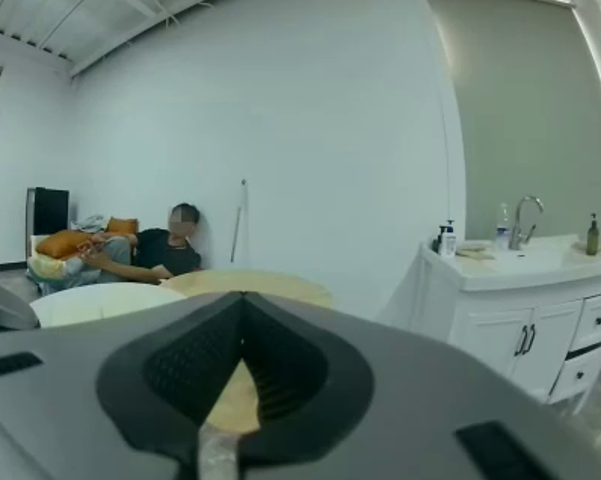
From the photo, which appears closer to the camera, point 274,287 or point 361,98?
point 274,287

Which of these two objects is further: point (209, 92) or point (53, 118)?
point (53, 118)

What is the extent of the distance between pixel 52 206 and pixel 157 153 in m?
1.47

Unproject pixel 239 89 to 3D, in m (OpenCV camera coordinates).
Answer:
(-0.360, -0.939, 1.195)

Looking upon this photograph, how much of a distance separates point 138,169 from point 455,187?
7.041 ft

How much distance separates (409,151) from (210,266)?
134.0cm

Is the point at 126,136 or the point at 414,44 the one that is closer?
the point at 414,44

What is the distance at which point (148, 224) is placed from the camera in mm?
1535

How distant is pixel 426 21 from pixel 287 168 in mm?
1191

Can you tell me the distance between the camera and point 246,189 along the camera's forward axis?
1.29 m

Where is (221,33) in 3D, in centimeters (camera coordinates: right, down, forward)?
(-51.2, -145.8, 113.9)

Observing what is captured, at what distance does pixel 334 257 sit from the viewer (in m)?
1.24

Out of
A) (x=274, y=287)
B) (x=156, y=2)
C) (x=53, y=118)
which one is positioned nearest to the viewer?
(x=274, y=287)

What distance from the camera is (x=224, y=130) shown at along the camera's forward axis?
49.78 inches

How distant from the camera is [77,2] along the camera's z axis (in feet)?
2.18

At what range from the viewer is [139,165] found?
4.865 ft

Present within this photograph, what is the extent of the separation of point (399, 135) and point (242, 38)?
1.20m

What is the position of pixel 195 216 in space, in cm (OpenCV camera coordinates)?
(-66.1, -13.1, 135.0)

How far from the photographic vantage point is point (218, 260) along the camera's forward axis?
1420 mm

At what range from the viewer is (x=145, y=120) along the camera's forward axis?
1.40 metres

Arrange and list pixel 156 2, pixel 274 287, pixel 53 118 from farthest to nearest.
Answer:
pixel 53 118 > pixel 156 2 > pixel 274 287

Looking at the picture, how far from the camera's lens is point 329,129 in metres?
1.13

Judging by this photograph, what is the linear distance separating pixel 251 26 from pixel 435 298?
6.222ft
